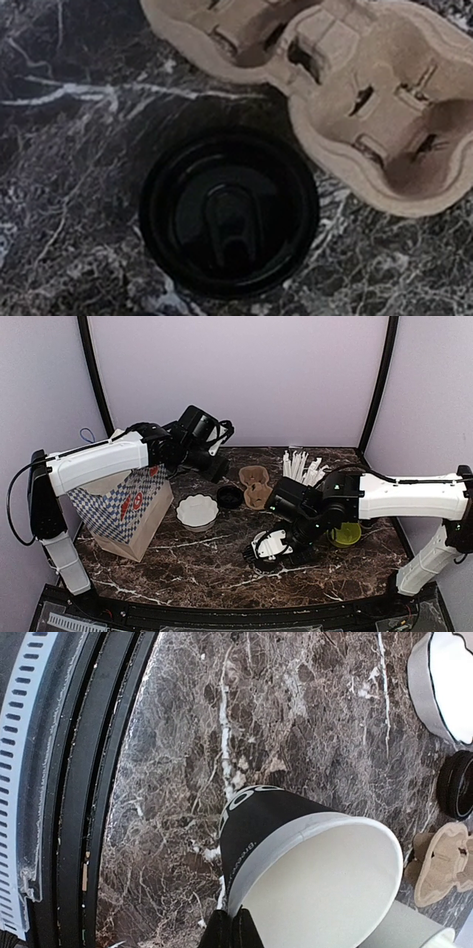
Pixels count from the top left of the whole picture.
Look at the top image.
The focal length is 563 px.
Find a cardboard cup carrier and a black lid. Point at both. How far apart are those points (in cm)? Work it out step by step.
Cardboard cup carrier: at (334, 49), depth ~ 28.4 cm
Black lid: at (230, 210), depth ~ 29.1 cm
Gap in the image plane ~ 10.0 cm
Depth gap = 29.1 - 28.4 = 0.7 cm
Distance = sqrt(gap in the image plane**2 + depth gap**2) = sqrt(10.0**2 + 0.7**2) = 10.0 cm
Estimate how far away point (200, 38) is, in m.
0.301
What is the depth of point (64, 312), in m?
0.303
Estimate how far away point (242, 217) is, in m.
0.290
